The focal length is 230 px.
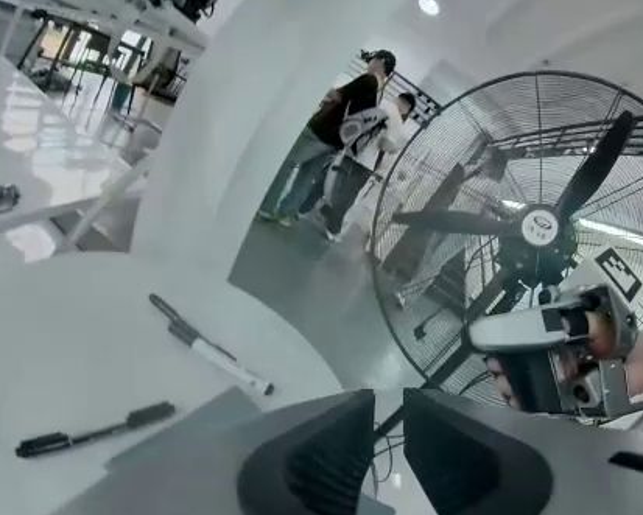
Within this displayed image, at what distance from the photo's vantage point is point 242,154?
0.475 metres

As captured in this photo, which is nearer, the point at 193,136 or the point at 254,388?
the point at 254,388

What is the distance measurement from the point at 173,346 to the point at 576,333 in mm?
400

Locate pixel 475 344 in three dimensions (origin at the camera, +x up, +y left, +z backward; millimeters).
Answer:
(-64, -109, -138)

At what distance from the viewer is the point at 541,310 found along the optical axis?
0.120 m

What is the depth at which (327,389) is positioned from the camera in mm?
318

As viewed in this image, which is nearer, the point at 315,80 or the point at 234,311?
the point at 234,311

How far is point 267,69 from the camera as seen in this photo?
1.347 ft

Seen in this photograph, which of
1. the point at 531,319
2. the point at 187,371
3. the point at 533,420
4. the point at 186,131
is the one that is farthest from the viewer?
the point at 186,131

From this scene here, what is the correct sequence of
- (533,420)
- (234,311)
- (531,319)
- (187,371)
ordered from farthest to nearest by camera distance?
(234,311), (187,371), (531,319), (533,420)

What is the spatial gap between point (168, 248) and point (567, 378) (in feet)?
2.424

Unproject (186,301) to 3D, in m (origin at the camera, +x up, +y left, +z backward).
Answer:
(-0.059, 0.196, -0.330)

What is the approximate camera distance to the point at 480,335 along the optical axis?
0.451 feet

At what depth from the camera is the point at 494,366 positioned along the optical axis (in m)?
0.147

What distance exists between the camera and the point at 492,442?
1.87 inches

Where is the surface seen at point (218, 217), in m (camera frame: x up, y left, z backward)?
(0.092, 0.236, -0.542)

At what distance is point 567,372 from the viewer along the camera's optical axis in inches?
4.57

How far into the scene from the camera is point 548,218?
27.0 cm

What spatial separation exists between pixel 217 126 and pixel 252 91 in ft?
0.330

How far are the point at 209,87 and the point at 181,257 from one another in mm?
378

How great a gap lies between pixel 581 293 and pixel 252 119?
568 mm

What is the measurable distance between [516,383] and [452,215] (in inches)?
15.70

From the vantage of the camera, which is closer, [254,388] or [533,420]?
[533,420]
